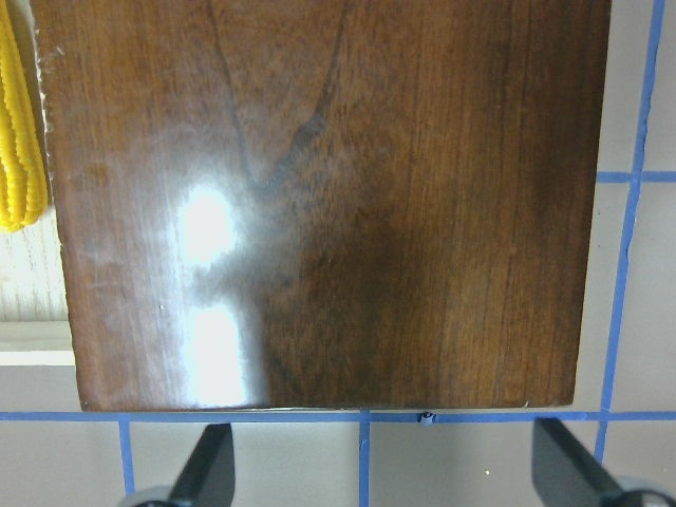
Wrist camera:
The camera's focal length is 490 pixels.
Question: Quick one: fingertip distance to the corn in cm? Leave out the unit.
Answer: 25.7

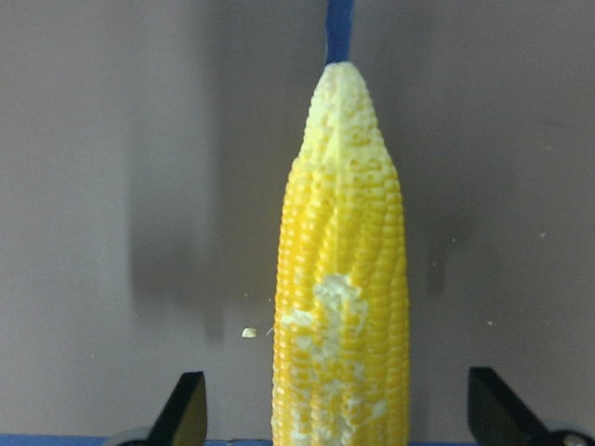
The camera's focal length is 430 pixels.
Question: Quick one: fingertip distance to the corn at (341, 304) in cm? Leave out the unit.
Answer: 3.9

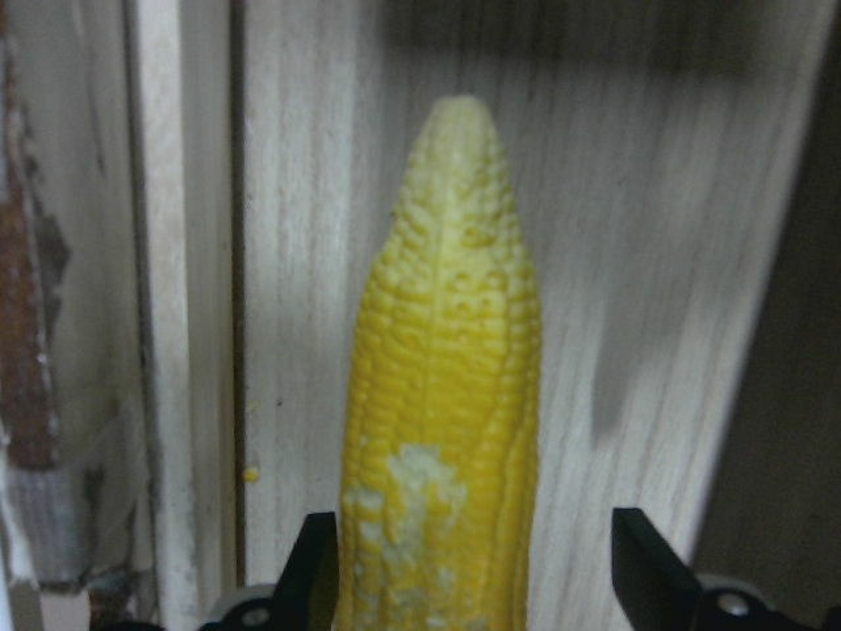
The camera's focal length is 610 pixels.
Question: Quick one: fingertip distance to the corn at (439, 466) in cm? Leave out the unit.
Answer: 5.2

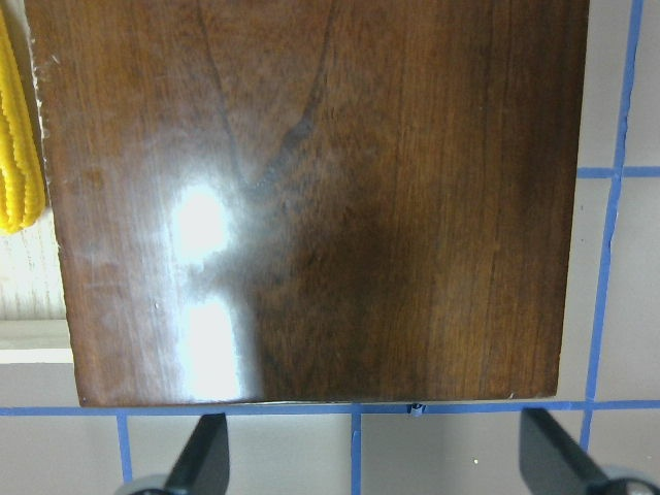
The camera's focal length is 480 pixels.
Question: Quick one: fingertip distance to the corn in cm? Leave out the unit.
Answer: 25.7

